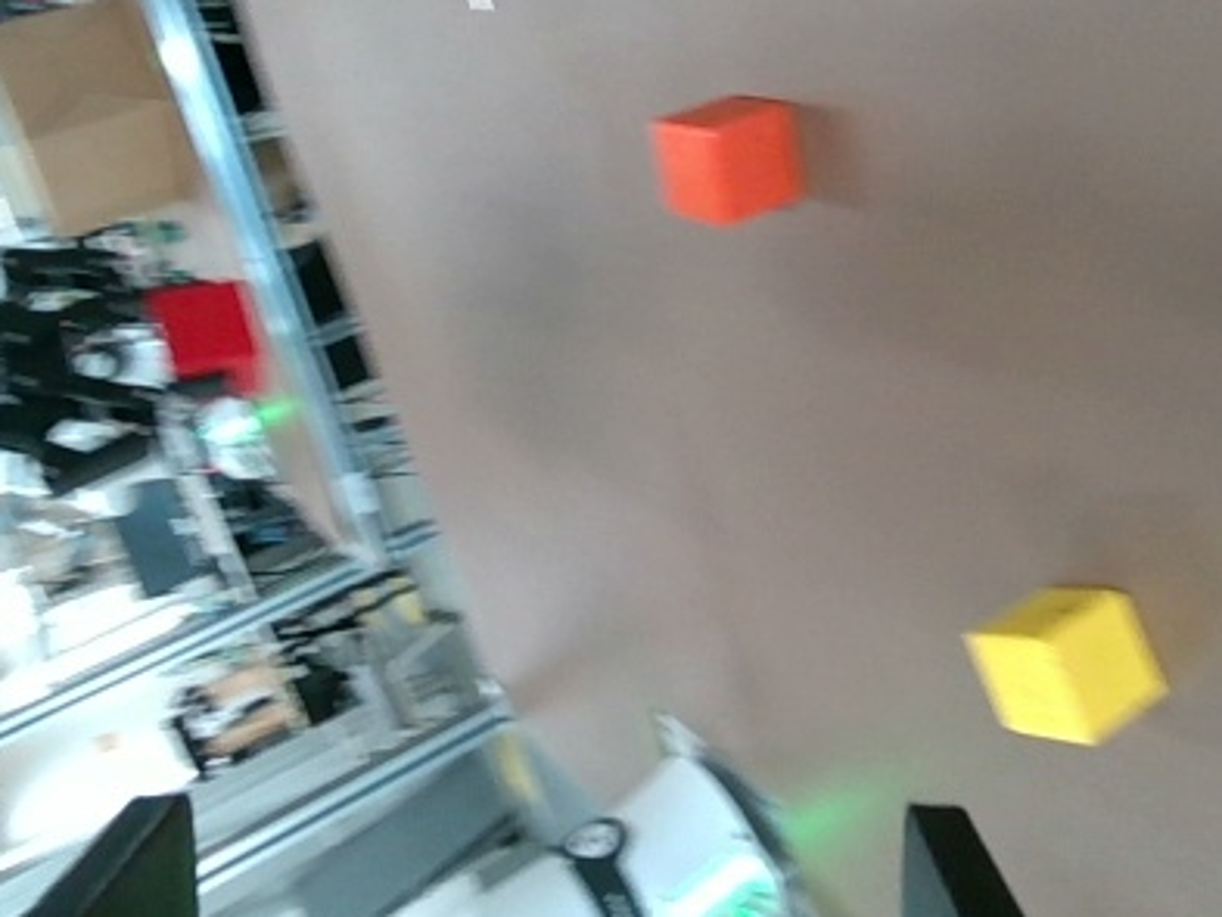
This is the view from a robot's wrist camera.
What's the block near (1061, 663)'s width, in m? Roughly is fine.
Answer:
0.07 metres.
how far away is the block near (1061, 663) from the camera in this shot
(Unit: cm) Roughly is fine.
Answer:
49 centimetres.
